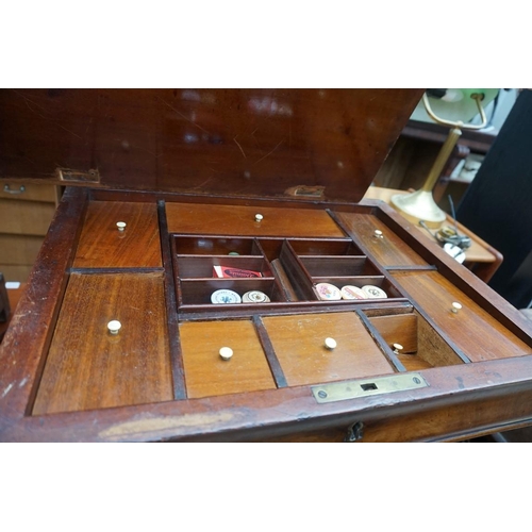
Q1. How far should the jaws open to grab the shallow wooden compartment @ [106, 353]? Use a full sentence.
A1. The shallow wooden compartment @ [106, 353] measures 106 mm across.

Q2. Need to know how long the brass lock plate is before moving on. Use a full sentence.
A2. The longest side of the brass lock plate is approximately 75 mm.

Q3. How much distance separates the camera from the brass lock plate? Use a full sentence.
A3. The picture puts the brass lock plate at a depth of 311 mm.

Q4. For this image, determine the depth of the shallow wooden compartment @ [106, 353]. Use a full sentence.
A4. The distance from the camera to the shallow wooden compartment @ [106, 353] is 305 mm.

